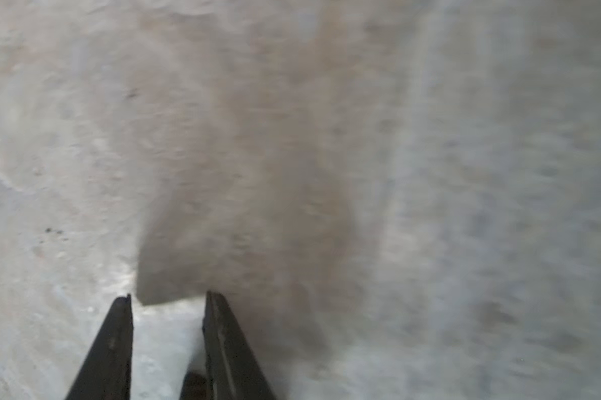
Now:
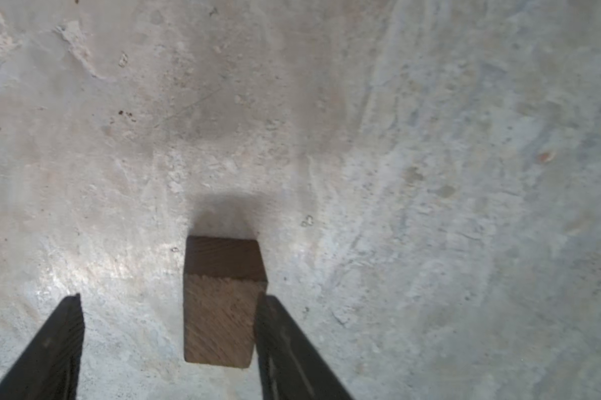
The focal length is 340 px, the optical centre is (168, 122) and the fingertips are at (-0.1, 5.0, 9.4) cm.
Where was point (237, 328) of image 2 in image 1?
out of view
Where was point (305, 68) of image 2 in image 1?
[277, 159]
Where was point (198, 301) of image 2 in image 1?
out of view
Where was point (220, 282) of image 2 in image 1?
out of view
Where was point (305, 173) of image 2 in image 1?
[304, 308]
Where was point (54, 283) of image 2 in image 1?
out of view
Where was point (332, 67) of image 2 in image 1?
[320, 155]
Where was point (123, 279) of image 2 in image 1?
out of view
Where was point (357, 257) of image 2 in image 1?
out of view
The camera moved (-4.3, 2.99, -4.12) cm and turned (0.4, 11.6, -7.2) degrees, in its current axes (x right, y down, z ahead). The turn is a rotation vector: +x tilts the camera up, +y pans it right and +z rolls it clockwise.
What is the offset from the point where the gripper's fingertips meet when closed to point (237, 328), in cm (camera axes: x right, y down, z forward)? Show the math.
Match in image 1: out of view, so can't triangulate
Depth ~ 12.7 cm
Right of the camera ~ 2.6 cm
Down from the camera ~ 7.2 cm
From the fingertips = (right, down, depth) - fingertips = (2.6, 7.2, 12.7) - (-0.1, 5.0, 9.4) = (2.7, 2.2, 3.3) cm
Would closing now pinch that exact spot? no
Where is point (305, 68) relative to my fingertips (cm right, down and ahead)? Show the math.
Match in image 1: (277, 159)
Lens distortion: small
Without the rotation = (277, 159) rotated by (-0.4, -11.6, 7.2) degrees = (200, 168)
Shift in x = 200 - 305 = -105 px
Pixels from centre = 200 - 168 = 32 px
Depth = (focal length * move right - pixels from centre * move ahead) / shift = (340 * (-4.3) - 32 * (-4.12)) / (-105) = (-1462 - (-131.84)) / (-105) = -1330.16 / (-105) = 12.7 cm
Right of the camera = (x - centre x) * depth / focal length = (305 - 168) * 12.7 / 340 = 5.1 cm
Down from the camera = (y - centre y) * depth / focal length = (68 - 122) * 12.7 / 340 = -2.0 cm
From the fingertips = (right, down, depth) - fingertips = (5.1, -2.0, 12.7) - (-0.1, 5.0, 9.4) = (5.2, -7.0, 3.3) cm
Would closing now pinch that exact spot? no
